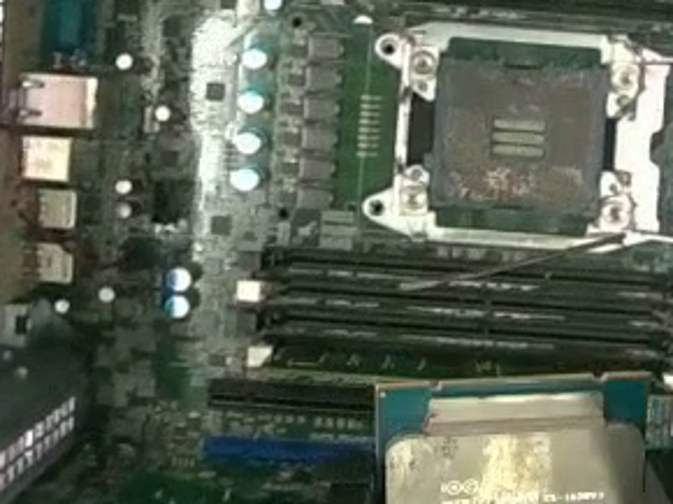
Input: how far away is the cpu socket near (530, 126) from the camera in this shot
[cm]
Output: 32.1 centimetres
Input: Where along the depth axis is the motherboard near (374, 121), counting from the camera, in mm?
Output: 322 millimetres
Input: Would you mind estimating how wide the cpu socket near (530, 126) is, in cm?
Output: 8.9 centimetres
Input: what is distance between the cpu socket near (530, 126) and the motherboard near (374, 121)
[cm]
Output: 5.4 centimetres
